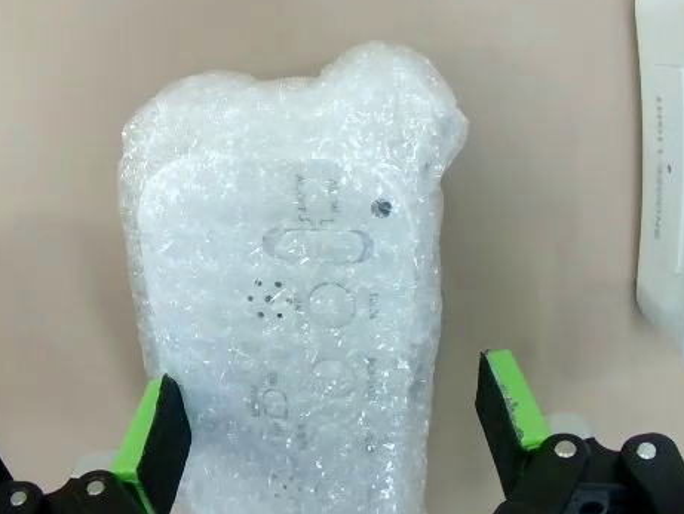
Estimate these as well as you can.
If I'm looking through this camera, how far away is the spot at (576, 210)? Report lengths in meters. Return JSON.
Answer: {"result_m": 0.177}
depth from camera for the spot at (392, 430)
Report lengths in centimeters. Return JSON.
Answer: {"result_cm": 14.7}
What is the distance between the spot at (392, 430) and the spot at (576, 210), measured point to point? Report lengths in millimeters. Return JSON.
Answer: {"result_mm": 98}
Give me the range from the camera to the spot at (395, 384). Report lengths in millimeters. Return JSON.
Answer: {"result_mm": 141}
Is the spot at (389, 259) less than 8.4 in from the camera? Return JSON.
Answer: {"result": true}
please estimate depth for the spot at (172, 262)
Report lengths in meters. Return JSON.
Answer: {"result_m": 0.131}
